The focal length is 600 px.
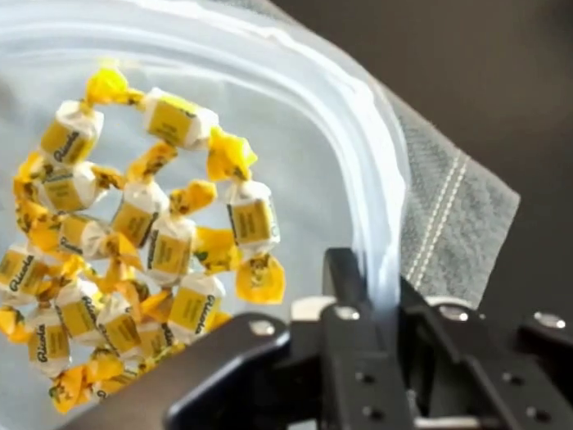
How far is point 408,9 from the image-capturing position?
1.493ft

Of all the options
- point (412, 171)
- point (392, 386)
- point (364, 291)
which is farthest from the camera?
point (412, 171)

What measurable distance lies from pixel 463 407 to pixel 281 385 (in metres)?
0.035

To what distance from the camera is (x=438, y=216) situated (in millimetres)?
460

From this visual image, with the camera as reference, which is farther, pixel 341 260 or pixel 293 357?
pixel 341 260

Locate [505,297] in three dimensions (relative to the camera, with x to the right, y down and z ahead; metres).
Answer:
(0.181, 0.069, 0.507)

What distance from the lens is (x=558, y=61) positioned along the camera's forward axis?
1.783ft

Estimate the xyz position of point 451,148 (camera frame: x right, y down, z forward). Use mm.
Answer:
(125, -50, 468)

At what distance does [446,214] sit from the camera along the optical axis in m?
0.465

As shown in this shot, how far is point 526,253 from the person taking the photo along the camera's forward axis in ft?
1.702

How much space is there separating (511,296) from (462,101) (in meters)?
0.168

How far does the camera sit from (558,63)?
54.3 cm

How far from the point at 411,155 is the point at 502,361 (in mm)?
353

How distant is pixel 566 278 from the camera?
54.2cm

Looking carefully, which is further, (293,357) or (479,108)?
(479,108)

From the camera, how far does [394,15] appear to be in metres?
0.449

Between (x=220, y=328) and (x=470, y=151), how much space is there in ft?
1.317

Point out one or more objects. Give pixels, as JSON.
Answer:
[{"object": "candies", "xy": [135, 219]}]
